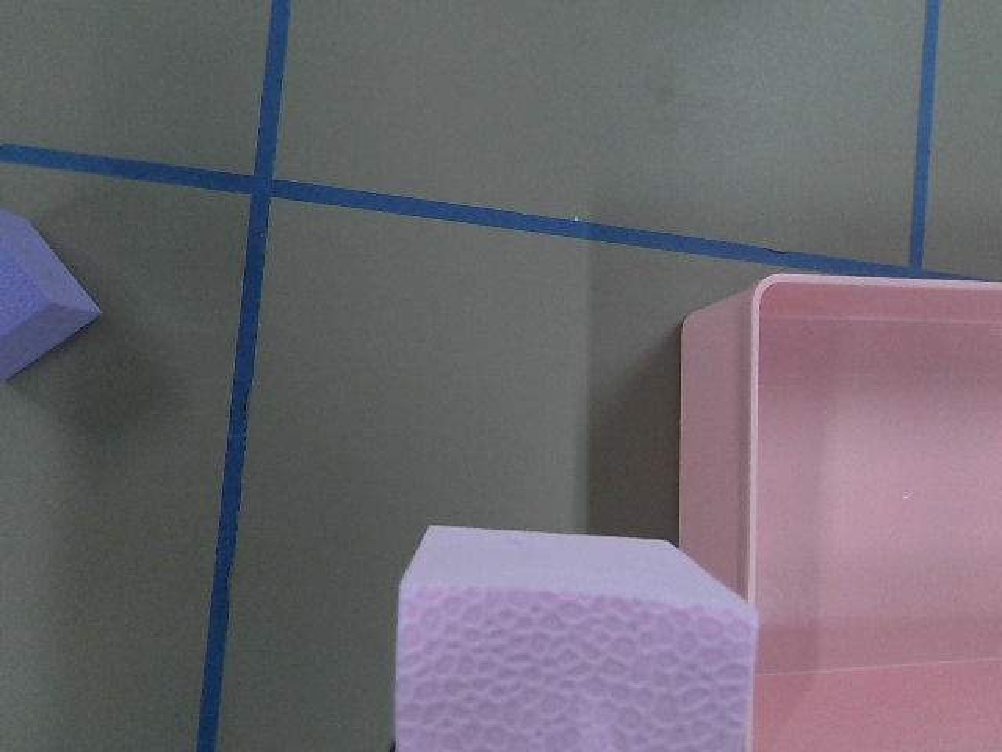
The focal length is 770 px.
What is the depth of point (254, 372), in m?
0.415
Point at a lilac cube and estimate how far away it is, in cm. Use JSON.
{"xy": [544, 641], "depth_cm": 11.4}
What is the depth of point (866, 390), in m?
0.481
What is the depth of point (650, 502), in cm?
45.5
